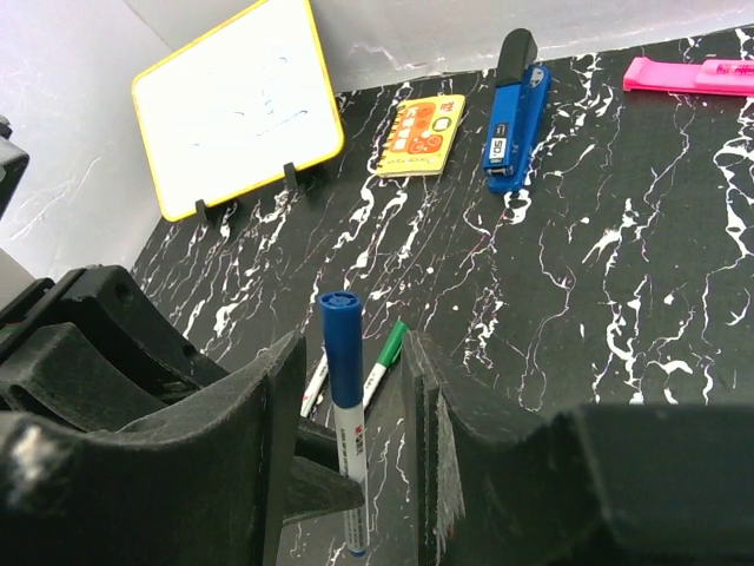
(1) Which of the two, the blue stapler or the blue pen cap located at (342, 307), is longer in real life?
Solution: the blue stapler
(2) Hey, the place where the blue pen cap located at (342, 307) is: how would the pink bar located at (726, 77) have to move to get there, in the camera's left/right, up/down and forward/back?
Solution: left: 11.0 inches; down: 6.6 inches; back: 8.8 inches
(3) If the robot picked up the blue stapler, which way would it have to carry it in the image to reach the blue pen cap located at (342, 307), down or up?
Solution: down
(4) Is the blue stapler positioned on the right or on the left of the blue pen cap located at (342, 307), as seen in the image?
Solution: right
